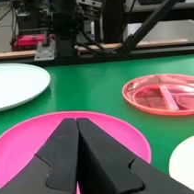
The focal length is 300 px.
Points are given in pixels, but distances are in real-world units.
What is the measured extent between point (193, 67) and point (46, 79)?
0.32m

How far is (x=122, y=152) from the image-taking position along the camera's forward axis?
0.263 ft

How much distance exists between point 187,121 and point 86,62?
1.098 ft

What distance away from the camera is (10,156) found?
0.38 meters

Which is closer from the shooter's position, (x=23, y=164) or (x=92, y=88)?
(x=23, y=164)

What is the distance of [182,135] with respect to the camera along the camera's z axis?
1.408 ft

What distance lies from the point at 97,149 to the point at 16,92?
0.52 metres

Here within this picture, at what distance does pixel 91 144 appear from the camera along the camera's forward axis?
0.09 metres

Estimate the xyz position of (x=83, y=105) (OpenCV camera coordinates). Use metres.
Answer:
(-0.026, 0.014, 0.526)

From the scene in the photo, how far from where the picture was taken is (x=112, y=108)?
508 mm

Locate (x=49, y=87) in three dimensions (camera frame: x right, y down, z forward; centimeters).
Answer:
(-9.9, -1.9, 60.3)

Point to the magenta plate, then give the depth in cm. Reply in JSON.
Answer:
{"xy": [19, 157], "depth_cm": 37.8}

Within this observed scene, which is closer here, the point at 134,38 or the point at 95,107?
the point at 95,107

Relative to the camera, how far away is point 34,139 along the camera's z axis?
41.5 centimetres

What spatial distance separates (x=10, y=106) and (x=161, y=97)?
262mm

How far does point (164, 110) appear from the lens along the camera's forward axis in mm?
475

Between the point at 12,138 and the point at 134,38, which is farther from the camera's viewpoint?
the point at 134,38

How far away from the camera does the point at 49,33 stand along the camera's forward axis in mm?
767
